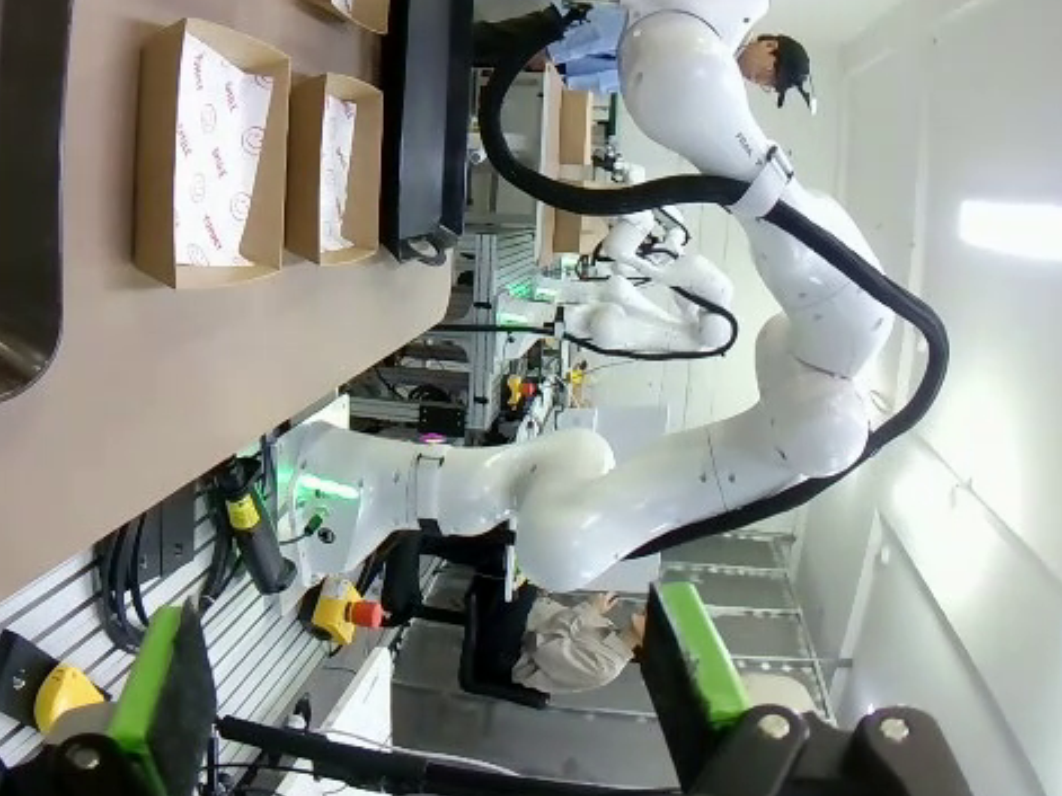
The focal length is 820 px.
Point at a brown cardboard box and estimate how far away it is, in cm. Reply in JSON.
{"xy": [307, 183], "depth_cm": 58.7}
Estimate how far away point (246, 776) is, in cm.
86.1
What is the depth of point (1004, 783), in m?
2.107
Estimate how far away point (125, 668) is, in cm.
65.5
